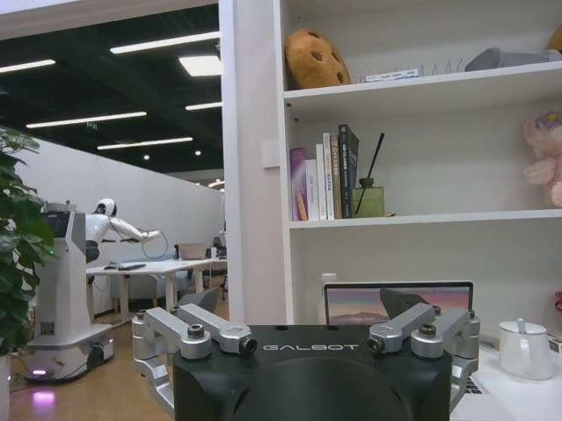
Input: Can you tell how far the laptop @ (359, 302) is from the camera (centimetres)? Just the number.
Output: 71.5
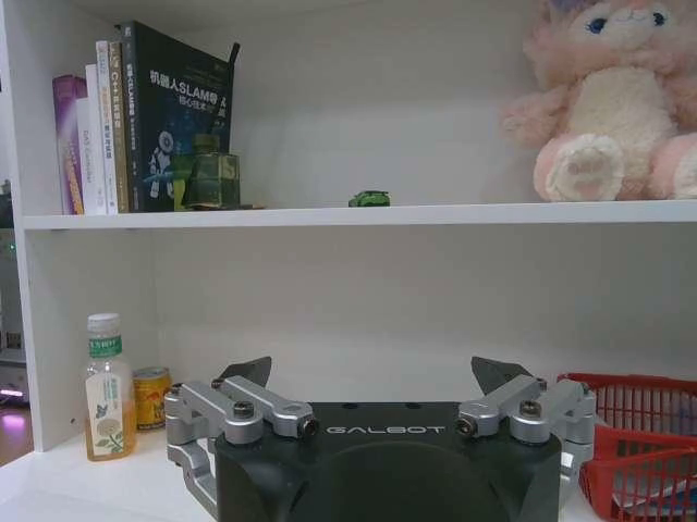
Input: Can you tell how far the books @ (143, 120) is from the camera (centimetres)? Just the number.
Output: 58.0
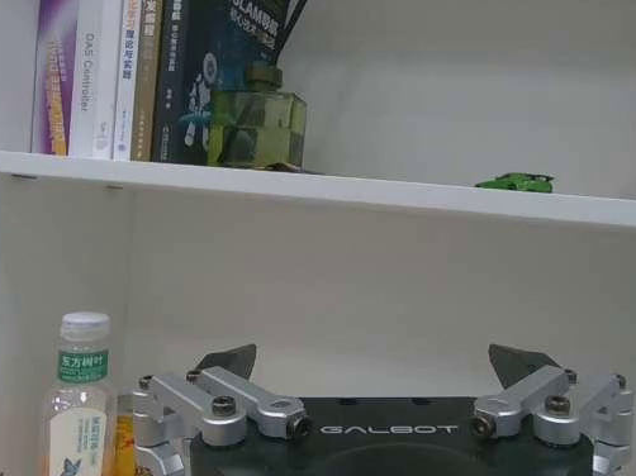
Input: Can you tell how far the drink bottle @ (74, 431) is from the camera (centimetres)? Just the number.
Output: 44.0
